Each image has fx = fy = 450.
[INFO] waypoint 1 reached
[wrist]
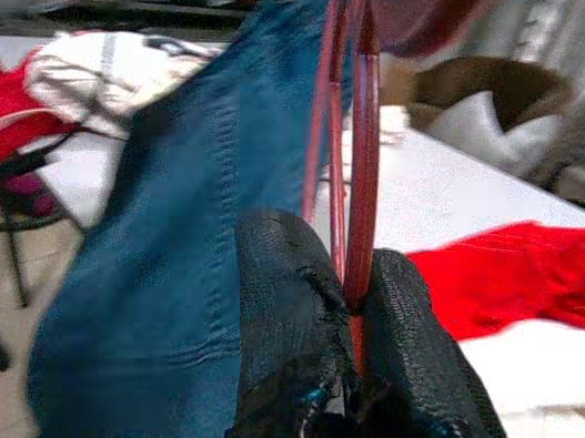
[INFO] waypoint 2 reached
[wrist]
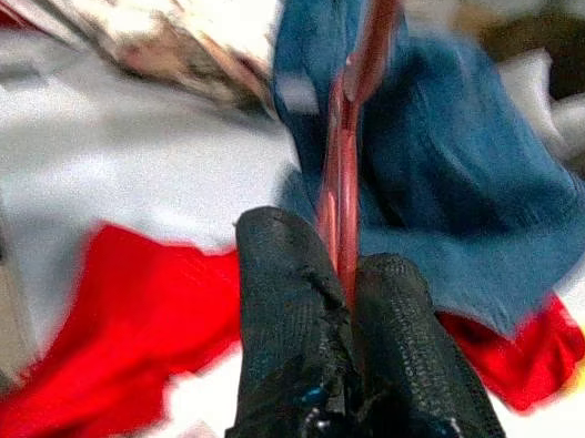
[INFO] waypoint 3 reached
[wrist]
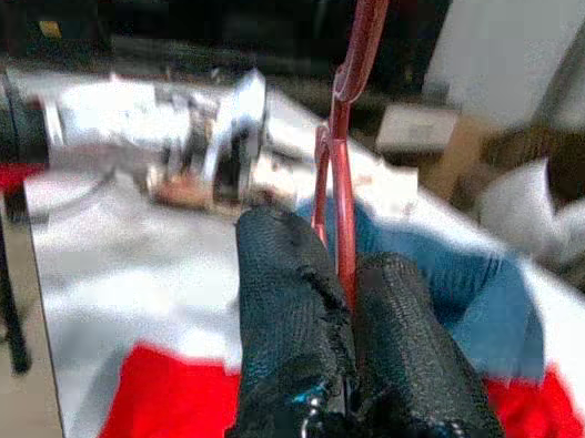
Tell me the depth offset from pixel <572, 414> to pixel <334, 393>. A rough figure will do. -324 millimetres
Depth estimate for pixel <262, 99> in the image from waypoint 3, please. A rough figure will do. 373 millimetres
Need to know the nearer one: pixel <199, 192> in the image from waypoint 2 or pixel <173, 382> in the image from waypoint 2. Pixel <173, 382> in the image from waypoint 2
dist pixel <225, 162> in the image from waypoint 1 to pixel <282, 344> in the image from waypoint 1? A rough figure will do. 271 millimetres
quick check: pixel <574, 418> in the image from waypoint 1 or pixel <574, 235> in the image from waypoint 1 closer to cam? Pixel <574, 418> in the image from waypoint 1
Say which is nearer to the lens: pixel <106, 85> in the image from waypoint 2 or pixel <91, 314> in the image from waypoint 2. Pixel <91, 314> in the image from waypoint 2
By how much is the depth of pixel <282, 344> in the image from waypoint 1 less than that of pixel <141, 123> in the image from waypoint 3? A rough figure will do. 330 millimetres
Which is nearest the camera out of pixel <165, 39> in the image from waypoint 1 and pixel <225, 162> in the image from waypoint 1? Pixel <225, 162> in the image from waypoint 1
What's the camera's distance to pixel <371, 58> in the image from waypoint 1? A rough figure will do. 72 millimetres
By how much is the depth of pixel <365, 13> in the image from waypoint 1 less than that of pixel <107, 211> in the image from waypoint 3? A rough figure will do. 517 millimetres
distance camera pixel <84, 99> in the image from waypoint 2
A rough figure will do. 513 millimetres
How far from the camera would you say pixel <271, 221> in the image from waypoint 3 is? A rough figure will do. 85 millimetres
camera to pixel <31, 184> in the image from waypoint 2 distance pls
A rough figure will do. 402 millimetres
